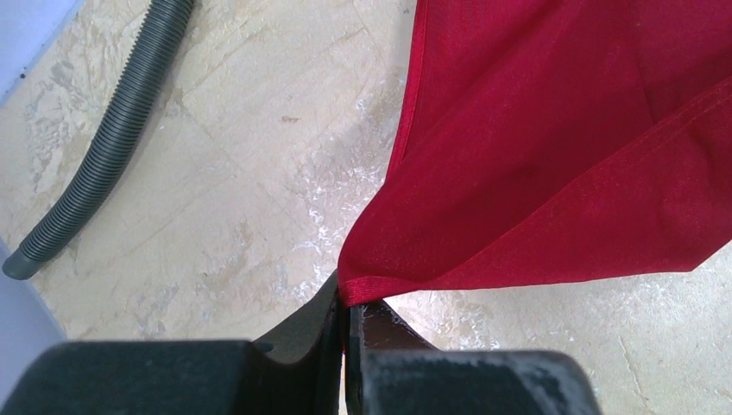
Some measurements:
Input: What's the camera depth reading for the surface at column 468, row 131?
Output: 8.2 inches
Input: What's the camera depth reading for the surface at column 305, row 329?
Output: 3.4 inches
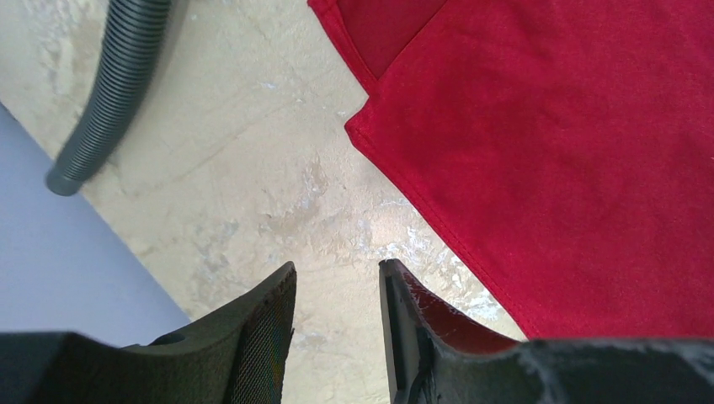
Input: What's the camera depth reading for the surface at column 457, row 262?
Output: 7.8 inches
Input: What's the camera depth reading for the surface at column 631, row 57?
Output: 5.3 inches
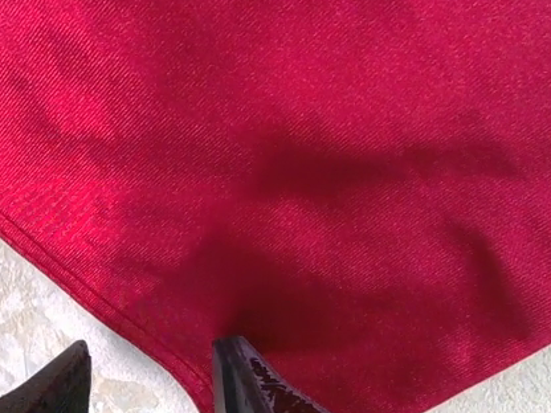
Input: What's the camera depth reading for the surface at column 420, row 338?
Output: 5.6 inches
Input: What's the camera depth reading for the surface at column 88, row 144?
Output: 5.1 inches
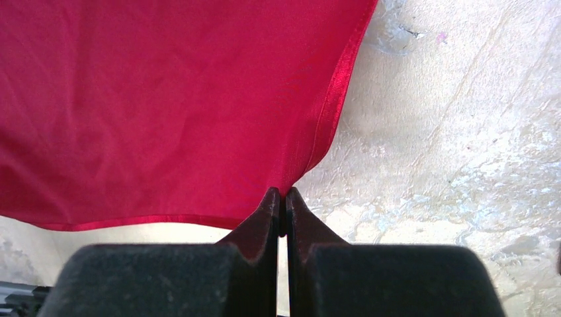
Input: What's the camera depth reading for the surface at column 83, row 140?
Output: 10.7 inches
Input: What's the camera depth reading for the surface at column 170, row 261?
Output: 1.3 inches
